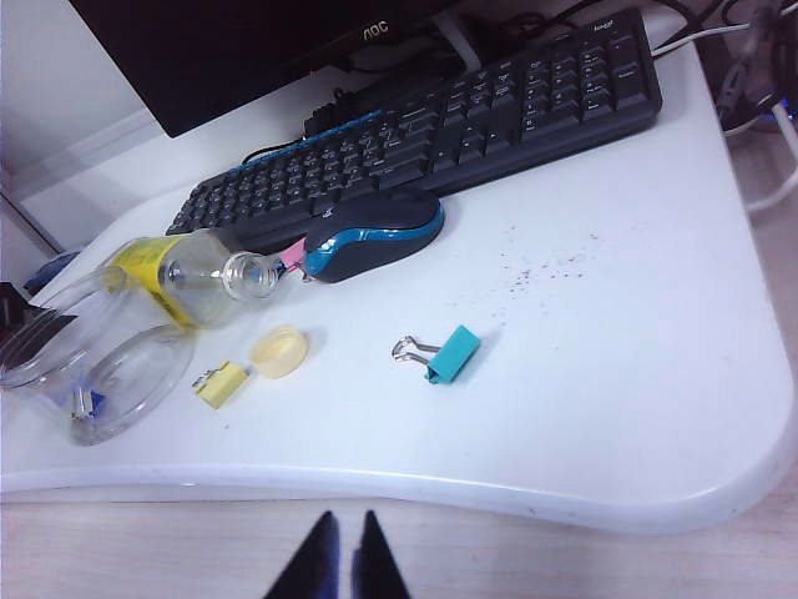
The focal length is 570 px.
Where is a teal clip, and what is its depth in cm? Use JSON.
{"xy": [449, 355], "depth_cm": 24.6}
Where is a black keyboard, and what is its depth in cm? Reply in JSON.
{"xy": [438, 124], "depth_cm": 42.5}
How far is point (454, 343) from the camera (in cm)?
24.8
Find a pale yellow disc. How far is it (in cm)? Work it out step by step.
Position in the image: (281, 350)
Endpoints: (256, 369), (304, 334)
Span in pixels = sqrt((304 - 256)^2 + (369 - 334)^2) = 59 px
True span: about 3.3 cm
Distance from the camera = focal length * true span / span in pixels = 570 * 3.3 / 59 = 31.9 cm
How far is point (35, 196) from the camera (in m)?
0.877
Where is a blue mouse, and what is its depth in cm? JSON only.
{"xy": [374, 236], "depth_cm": 34.2}
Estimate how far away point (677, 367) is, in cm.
20.3
